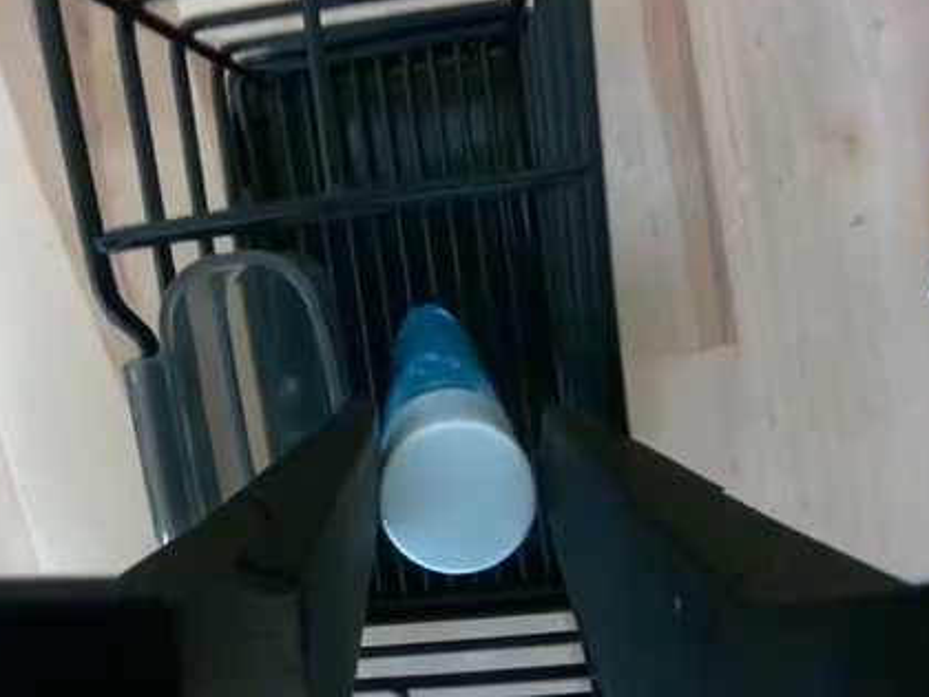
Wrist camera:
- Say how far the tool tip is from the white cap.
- About 2.0cm.
